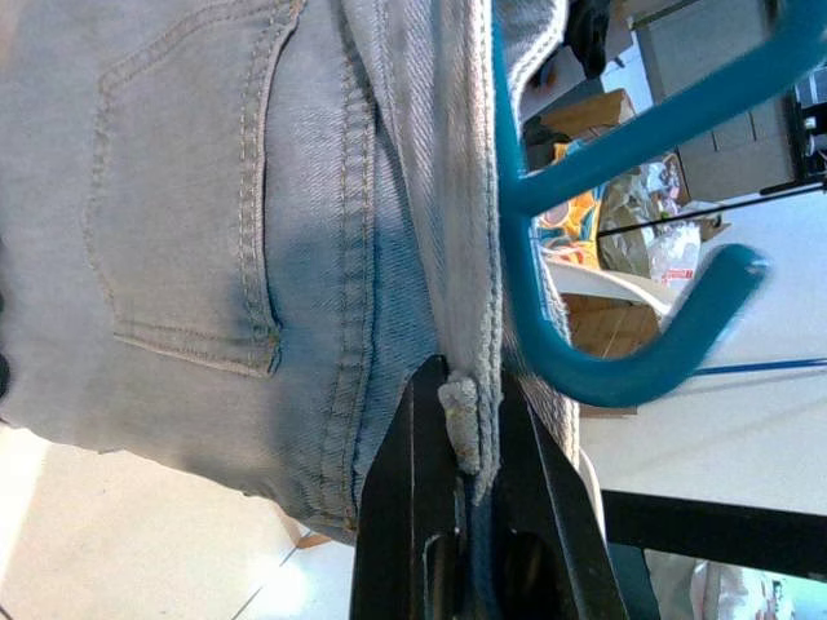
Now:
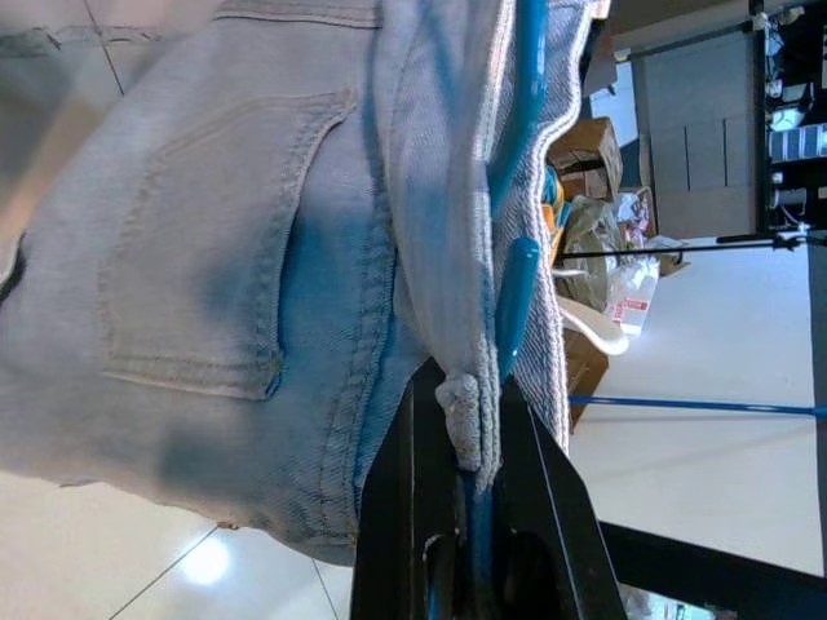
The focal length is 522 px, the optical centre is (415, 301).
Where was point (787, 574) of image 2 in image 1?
out of view
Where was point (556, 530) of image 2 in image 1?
on the gripper
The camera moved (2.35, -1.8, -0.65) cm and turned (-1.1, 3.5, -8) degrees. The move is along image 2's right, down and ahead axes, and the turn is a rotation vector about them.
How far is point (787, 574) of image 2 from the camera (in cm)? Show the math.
Same point in image 1: out of view, so can't triangulate
Depth by eye ≈ 95.4 cm
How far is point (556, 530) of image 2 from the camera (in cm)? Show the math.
Same point in image 1: it moves with the camera, so can't triangulate
Depth by eye ≈ 6.6 cm
